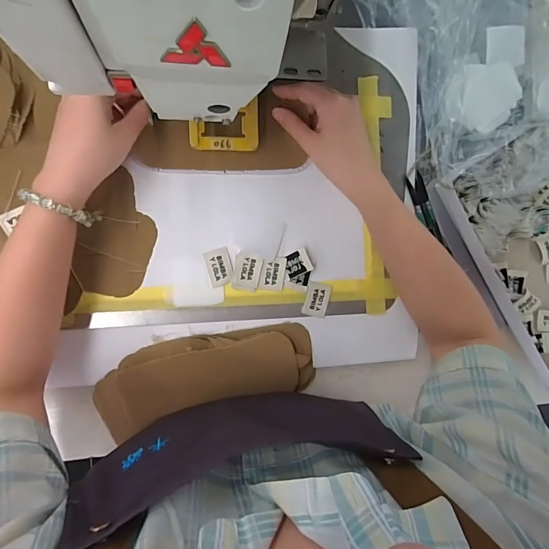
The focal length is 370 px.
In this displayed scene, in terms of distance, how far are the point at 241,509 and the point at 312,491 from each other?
0.195 feet

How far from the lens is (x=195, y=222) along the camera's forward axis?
398 mm

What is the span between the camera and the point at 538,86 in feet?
1.553

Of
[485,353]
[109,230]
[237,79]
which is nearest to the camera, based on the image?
[237,79]

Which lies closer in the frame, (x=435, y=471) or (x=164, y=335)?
(x=435, y=471)

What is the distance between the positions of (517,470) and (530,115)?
1.425 feet

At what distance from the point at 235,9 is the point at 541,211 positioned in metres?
0.438

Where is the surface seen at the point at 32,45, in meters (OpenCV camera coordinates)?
(-0.137, -0.130, 0.210)

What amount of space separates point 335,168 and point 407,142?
128 mm

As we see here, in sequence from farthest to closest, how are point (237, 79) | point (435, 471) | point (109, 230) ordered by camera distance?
point (109, 230) → point (435, 471) → point (237, 79)

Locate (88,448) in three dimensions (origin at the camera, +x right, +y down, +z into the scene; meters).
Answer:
(-0.215, 0.201, 0.428)

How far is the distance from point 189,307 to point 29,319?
146mm

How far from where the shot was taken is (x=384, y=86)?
0.434 meters

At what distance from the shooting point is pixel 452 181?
1.402 feet

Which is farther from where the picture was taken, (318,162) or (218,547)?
(318,162)

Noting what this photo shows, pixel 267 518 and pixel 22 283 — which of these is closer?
pixel 267 518

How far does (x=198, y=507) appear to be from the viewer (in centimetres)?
24.7

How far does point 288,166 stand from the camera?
417 millimetres

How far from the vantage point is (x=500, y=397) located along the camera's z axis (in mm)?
303

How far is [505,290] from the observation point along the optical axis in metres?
0.463

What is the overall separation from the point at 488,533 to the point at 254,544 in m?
0.138

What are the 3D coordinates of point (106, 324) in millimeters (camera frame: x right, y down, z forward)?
(-177, 53, 389)

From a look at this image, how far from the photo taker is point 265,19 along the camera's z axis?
0.612 feet
